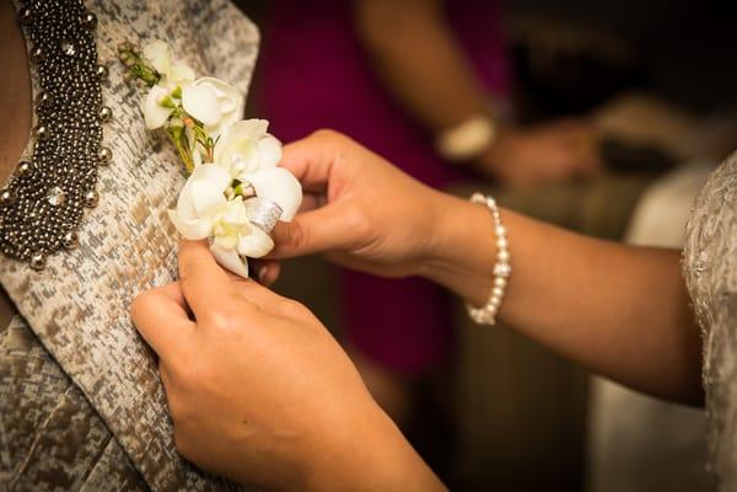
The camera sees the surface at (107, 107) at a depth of 51 cm.
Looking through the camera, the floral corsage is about 51 cm away.
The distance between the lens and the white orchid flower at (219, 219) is 50 cm.
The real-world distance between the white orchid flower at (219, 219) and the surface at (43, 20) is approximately 12 cm.
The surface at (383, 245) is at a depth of 62 cm.
